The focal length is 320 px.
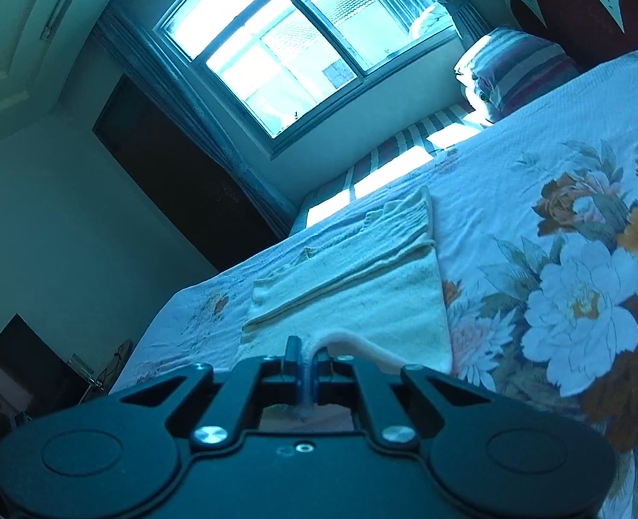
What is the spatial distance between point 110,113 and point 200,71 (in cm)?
100.8

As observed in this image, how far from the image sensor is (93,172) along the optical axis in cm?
228.4

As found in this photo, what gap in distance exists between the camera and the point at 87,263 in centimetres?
204.9

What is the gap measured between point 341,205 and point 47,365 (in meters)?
2.037

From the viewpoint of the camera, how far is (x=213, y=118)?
202.1 centimetres

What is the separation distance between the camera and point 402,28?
1.606 meters

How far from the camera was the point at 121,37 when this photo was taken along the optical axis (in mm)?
1610

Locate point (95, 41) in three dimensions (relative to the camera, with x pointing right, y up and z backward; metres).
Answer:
(-1.834, 1.858, -1.692)

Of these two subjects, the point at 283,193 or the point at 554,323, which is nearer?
the point at 554,323

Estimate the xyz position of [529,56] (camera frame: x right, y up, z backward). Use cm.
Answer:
(87.6, 84.4, -90.0)

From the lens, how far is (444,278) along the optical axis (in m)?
0.349

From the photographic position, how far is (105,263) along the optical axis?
2172 millimetres

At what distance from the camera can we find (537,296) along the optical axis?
24.2cm

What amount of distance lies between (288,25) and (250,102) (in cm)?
65.7

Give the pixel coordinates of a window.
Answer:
(280,55)

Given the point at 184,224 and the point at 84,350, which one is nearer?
the point at 84,350

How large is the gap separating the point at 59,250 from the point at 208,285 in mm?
1887

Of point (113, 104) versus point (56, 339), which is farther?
point (113, 104)
